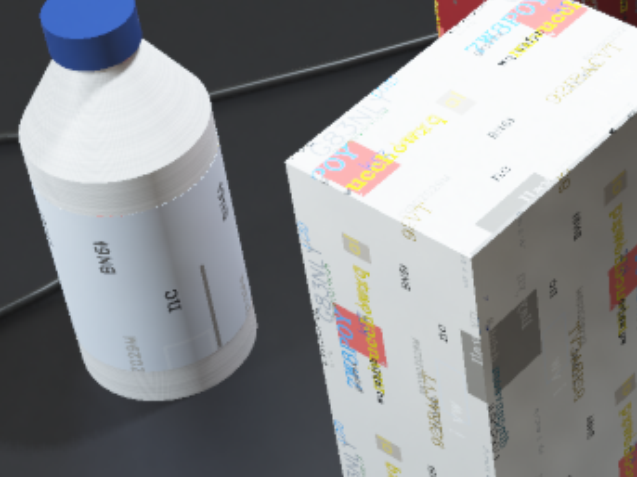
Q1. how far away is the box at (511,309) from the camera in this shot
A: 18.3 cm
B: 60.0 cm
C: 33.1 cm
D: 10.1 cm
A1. B

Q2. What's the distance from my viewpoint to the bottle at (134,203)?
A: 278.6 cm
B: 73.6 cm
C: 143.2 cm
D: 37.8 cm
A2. B

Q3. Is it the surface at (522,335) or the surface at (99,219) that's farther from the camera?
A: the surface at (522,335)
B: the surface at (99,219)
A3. B

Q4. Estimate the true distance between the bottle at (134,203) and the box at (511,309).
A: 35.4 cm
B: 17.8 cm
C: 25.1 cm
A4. B

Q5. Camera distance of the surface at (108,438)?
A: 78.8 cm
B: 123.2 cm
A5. A

